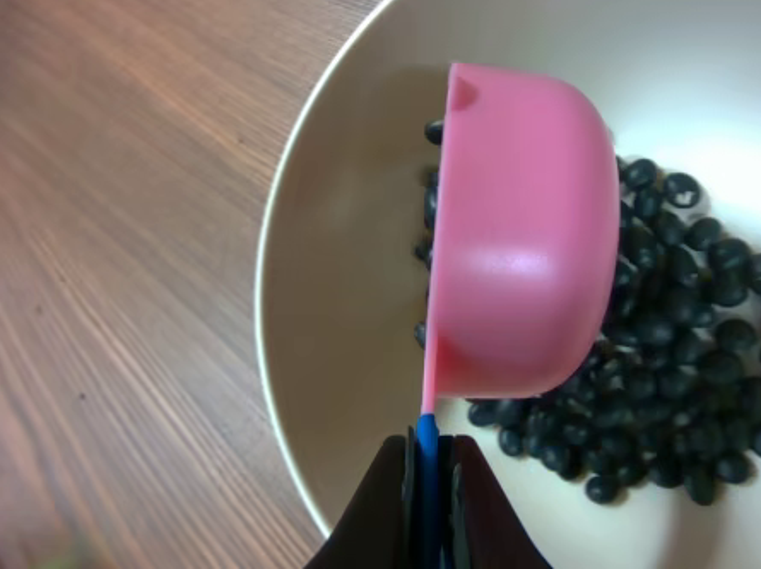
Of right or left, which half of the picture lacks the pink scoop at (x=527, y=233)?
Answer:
Left
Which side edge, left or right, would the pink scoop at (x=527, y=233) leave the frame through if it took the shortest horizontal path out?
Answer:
Right
